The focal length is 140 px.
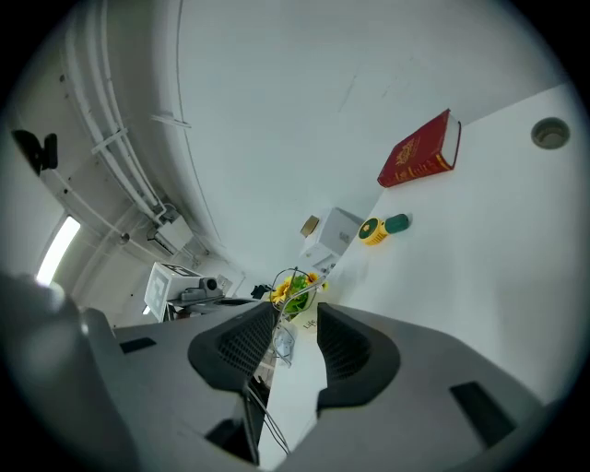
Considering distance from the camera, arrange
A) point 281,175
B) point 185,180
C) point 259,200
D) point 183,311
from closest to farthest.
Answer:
point 183,311 → point 281,175 → point 259,200 → point 185,180

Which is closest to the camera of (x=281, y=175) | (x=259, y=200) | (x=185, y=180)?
(x=281, y=175)

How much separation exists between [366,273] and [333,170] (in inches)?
21.80

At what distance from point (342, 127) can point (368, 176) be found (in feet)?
0.845

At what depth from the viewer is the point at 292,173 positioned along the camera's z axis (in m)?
0.805

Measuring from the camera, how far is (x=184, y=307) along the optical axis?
0.135 metres

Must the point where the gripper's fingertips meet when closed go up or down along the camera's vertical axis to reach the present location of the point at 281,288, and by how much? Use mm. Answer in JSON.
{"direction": "down", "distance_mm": 106}

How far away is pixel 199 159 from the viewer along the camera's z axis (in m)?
1.085

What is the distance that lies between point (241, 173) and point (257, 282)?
4.372 m

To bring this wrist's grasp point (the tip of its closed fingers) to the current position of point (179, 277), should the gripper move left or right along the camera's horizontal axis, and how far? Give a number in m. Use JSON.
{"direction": "left", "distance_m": 0.145}

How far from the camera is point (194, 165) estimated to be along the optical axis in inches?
47.15

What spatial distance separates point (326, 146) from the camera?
0.589 metres

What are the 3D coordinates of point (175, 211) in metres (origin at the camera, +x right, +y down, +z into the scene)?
(-2.350, -0.445, 2.277)

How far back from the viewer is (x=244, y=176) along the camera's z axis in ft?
3.326

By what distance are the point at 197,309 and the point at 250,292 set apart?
502.4 cm

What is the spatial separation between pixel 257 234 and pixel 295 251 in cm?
52.6

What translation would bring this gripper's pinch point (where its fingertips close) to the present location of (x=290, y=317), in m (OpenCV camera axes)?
(-0.002, 0.202, 0.280)

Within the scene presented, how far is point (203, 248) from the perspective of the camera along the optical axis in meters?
4.450

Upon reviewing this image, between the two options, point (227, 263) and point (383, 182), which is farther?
point (227, 263)

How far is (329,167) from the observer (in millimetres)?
669

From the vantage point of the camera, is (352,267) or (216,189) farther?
(216,189)

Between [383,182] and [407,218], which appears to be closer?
[407,218]

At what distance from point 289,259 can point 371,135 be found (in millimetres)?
1612

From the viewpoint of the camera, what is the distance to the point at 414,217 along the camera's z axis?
257 millimetres

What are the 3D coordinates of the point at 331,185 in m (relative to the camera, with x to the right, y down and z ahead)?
(0.212, -0.271, 0.747)

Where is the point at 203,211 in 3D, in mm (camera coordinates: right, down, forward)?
(-1483, -367, 2045)

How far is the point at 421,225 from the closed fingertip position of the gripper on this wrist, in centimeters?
30.2
